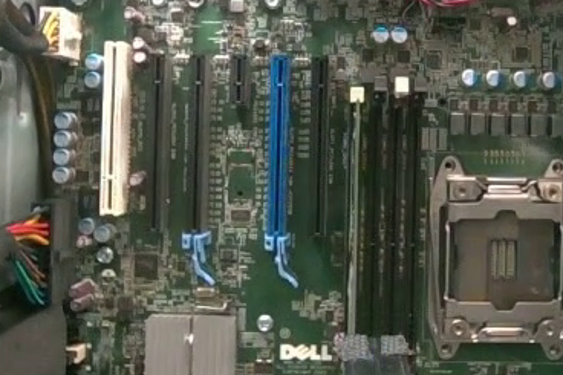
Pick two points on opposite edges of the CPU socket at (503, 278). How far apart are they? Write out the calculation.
Physical size ≈ 8.4 cm
Edge pixels: (503, 341), (505, 177)
Size in the image = √((505 - 503)² + (341 - 177)²) = 164 px
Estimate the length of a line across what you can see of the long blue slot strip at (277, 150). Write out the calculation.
Physical size ≈ 11.0 cm
Edge pixels: (275, 55), (281, 277)
Size in the image = √((281 - 275)² + (277 - 55)²) = 222 px
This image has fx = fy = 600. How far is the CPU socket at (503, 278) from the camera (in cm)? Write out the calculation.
Distance from the camera = focal length · physical size / size in the image = 600 · 8.4 / 164 = 30.7 cm
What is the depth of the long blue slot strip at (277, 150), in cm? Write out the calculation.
Distance from the camera = focal length · physical size / size in the image = 600 · 11.0 / 222 = 29.7 cm
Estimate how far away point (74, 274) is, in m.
0.305
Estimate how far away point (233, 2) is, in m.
0.311
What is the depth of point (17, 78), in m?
0.289
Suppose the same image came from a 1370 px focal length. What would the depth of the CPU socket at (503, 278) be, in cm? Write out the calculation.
Distance from the camera = focal length · physical size / size in the image = 1370 · 8.4 / 164 = 70.2 cm
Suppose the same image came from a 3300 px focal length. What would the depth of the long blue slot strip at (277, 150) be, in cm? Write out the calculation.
Distance from the camera = focal length · physical size / size in the image = 3300 · 11.0 / 222 = 163.5 cm
